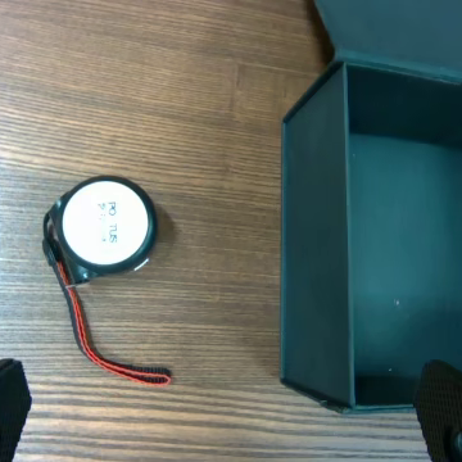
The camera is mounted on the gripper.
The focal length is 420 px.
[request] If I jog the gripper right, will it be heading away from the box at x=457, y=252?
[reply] No.
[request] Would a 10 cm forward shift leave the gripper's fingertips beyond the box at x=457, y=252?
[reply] No.
